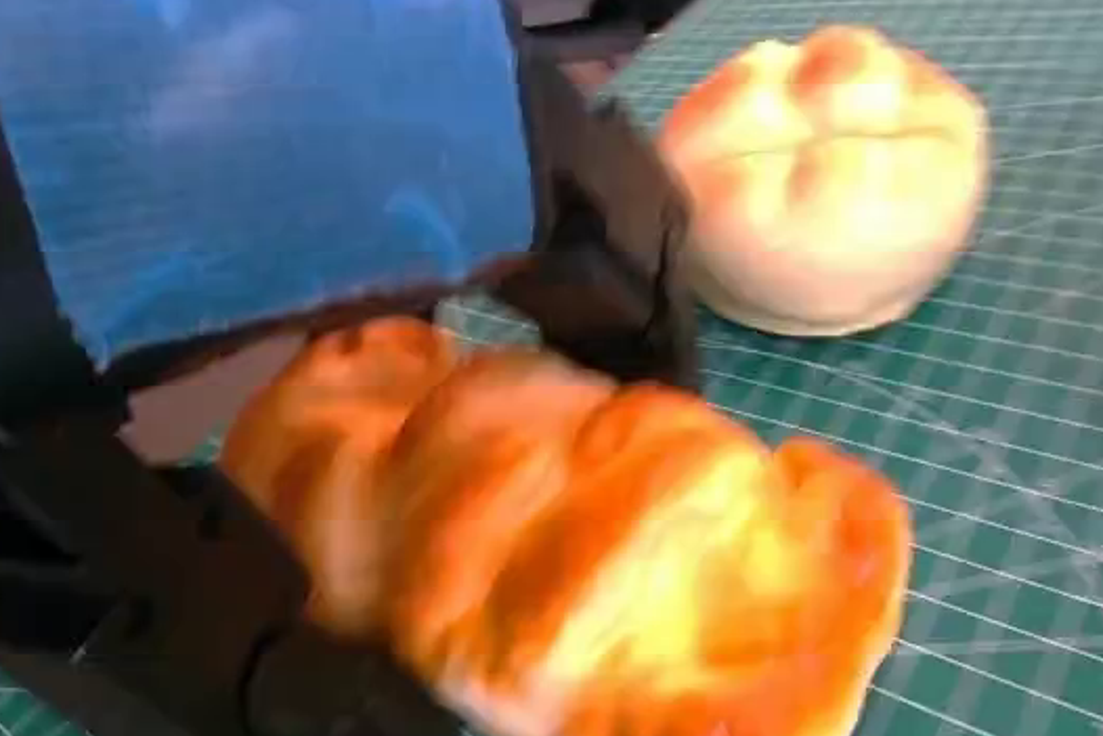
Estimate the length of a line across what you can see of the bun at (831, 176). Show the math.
Actual size ≈ 7.0 cm
Opposite edges: (797, 42), (871, 328)
Apparent size = sqrt((871 - 797)^2 + (328 - 42)^2) = 295 px
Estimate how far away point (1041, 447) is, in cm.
15.3
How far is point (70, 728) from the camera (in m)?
0.165
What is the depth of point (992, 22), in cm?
27.2
